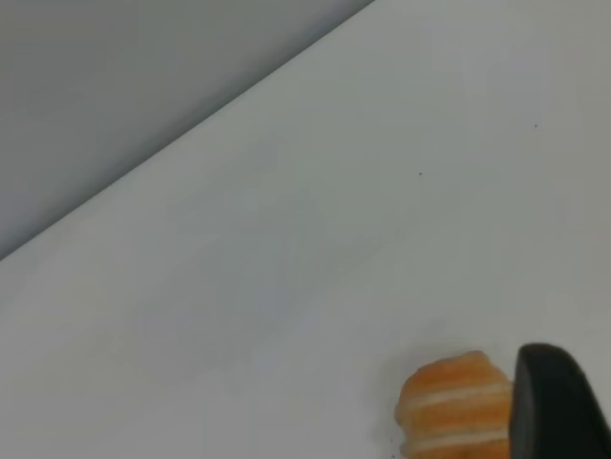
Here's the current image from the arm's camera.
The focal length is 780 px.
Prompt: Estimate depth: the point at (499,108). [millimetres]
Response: 477

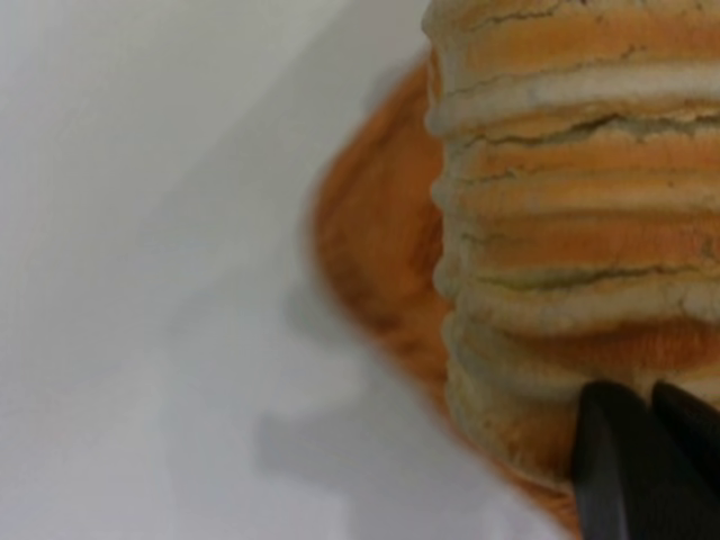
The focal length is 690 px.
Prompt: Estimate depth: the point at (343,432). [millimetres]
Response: 332

